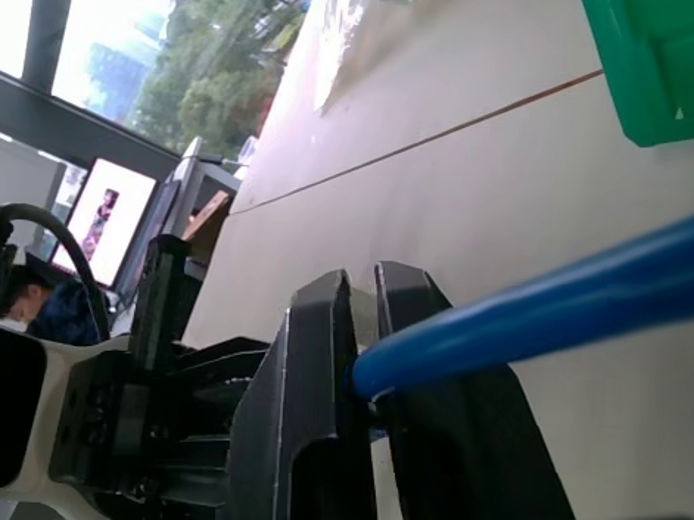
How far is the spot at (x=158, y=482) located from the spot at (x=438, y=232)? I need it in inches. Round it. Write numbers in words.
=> six inches
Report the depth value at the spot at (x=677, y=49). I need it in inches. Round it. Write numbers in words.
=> six inches
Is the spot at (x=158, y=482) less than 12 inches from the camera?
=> yes
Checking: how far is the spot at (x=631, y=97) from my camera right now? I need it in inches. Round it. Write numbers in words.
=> six inches
